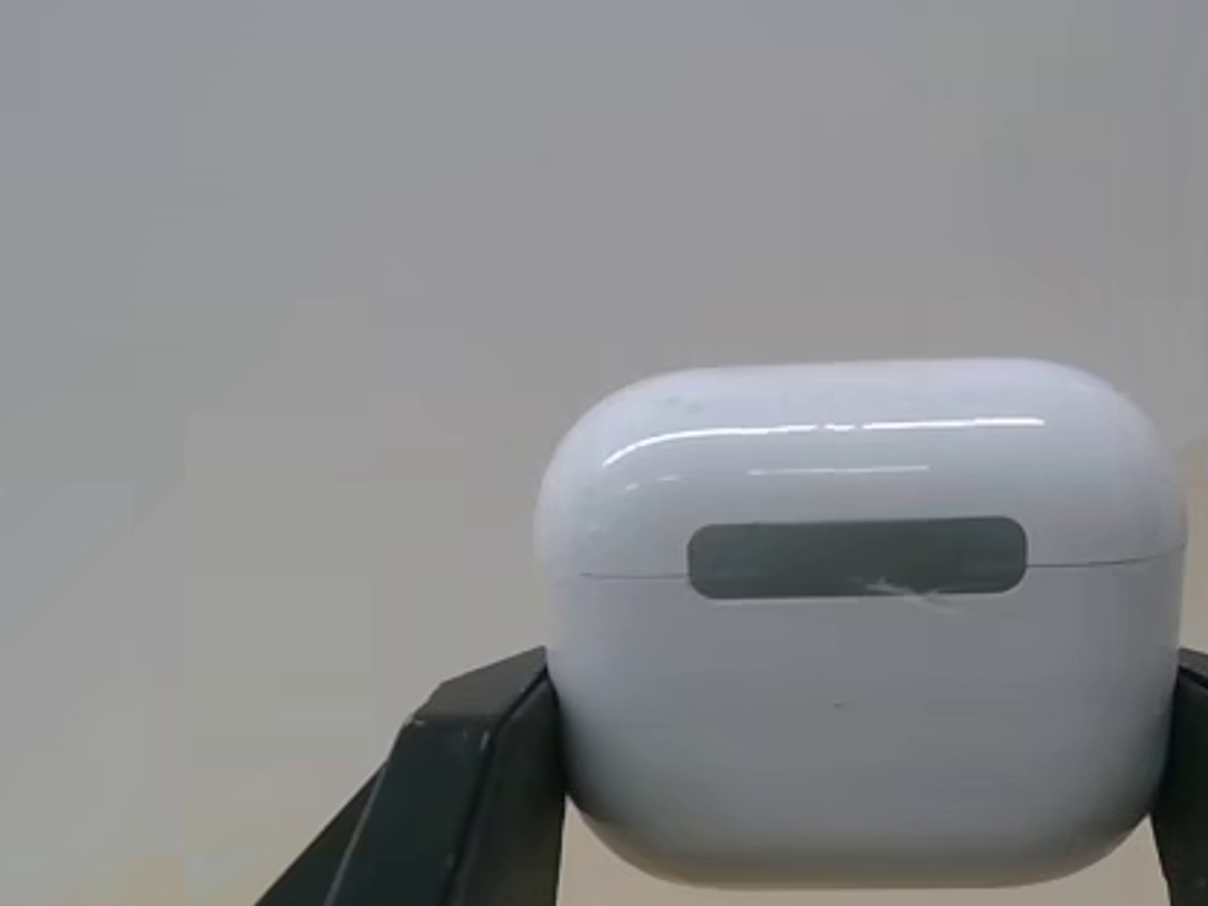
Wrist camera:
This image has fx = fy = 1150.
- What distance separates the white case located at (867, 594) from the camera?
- 8.2 centimeters
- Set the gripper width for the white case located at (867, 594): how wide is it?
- 4.6 centimeters
